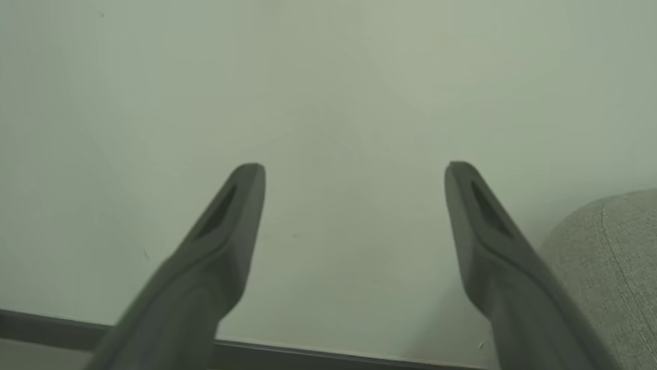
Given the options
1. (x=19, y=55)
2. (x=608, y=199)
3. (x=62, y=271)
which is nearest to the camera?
(x=608, y=199)

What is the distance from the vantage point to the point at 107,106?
0.426 meters

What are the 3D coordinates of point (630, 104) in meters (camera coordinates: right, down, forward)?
(0.224, -0.060, 0.319)

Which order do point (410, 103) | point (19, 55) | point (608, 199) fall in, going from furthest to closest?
1. point (19, 55)
2. point (410, 103)
3. point (608, 199)

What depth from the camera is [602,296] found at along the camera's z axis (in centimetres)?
24.2

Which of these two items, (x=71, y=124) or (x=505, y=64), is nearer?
(x=505, y=64)

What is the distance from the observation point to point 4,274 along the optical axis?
575 millimetres

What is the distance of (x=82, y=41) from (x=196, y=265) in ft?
1.271

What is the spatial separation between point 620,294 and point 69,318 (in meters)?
0.605

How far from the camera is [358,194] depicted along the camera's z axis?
41.3cm

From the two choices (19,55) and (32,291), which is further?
(32,291)

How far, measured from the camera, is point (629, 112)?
0.322 m

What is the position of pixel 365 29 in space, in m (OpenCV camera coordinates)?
(0.027, -0.117, 0.338)

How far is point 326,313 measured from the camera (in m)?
0.498

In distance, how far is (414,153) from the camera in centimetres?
38.0

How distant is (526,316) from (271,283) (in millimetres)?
439

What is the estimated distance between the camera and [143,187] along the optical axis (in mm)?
464

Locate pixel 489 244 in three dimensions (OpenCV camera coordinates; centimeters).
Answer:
(3.0, 1.1, 8.5)

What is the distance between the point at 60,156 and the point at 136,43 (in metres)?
0.157

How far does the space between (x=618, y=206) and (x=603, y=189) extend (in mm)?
73

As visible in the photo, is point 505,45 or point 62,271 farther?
point 62,271

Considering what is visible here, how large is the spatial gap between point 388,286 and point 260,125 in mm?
204

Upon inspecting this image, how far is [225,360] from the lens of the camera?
0.562 meters
